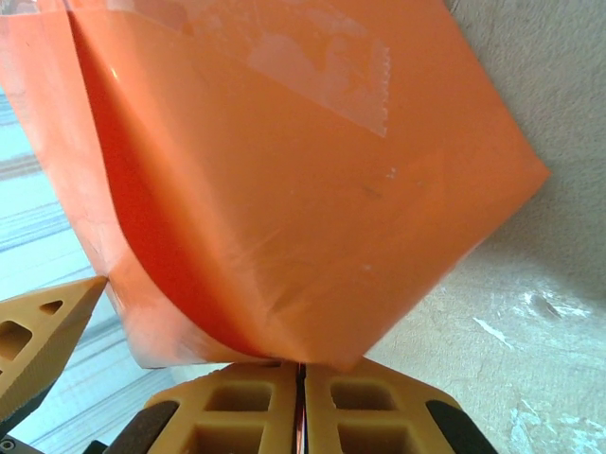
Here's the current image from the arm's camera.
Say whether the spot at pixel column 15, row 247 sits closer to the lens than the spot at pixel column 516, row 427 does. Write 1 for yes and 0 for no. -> 0
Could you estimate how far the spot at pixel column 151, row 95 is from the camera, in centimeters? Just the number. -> 5.6
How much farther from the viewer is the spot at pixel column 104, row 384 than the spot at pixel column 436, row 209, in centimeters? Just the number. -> 54.4
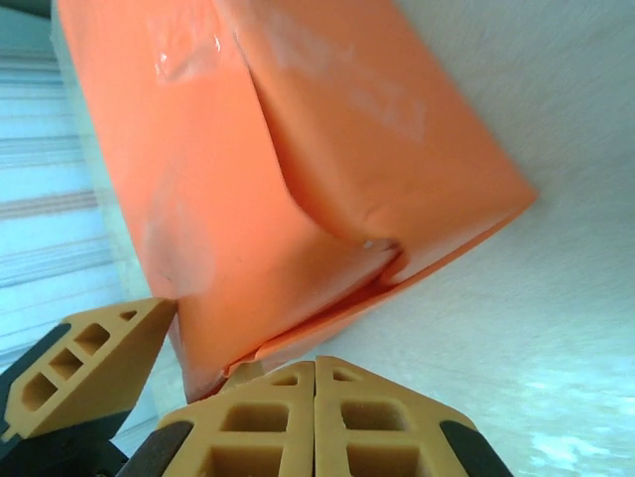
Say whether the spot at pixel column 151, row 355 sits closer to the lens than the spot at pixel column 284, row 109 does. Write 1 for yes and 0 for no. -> 0
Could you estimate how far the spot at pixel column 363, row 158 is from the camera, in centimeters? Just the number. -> 8.1
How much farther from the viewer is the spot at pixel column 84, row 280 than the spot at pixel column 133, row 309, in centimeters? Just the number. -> 50.9
